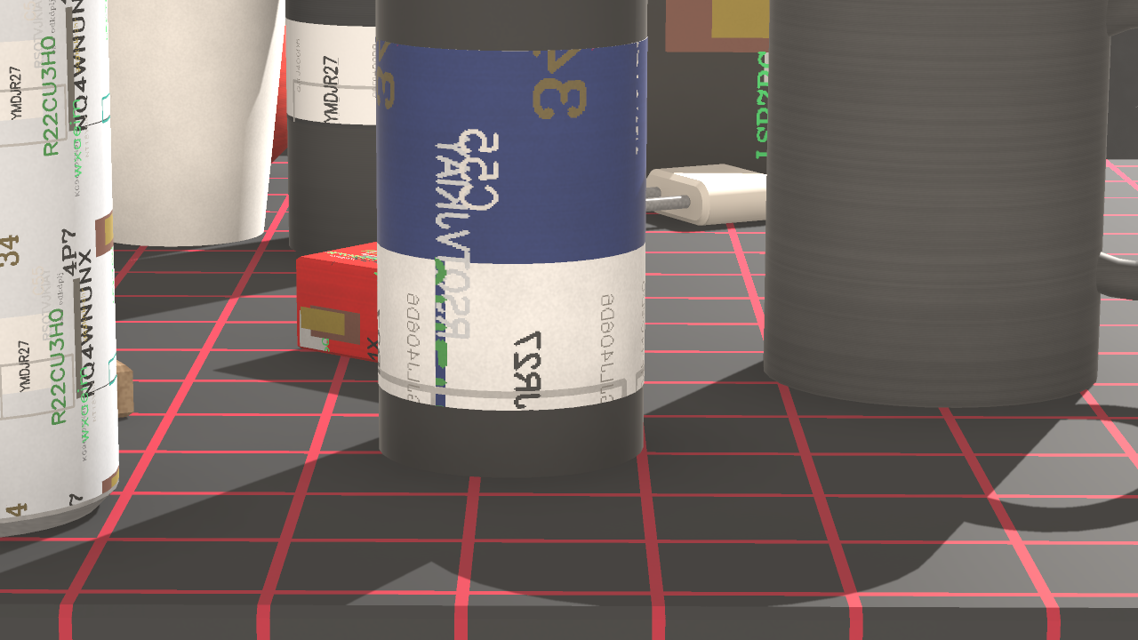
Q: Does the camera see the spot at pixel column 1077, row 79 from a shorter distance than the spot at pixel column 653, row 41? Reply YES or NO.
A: YES.
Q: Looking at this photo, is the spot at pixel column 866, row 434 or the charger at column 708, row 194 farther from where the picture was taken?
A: charger at column 708, row 194
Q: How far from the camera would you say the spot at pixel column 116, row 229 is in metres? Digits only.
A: 0.947
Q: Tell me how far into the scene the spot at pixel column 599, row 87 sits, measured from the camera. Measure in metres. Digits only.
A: 0.653
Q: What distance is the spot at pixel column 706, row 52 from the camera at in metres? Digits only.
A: 1.031
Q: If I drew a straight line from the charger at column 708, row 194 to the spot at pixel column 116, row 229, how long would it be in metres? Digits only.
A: 0.188
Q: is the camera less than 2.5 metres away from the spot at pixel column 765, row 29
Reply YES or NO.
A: YES.
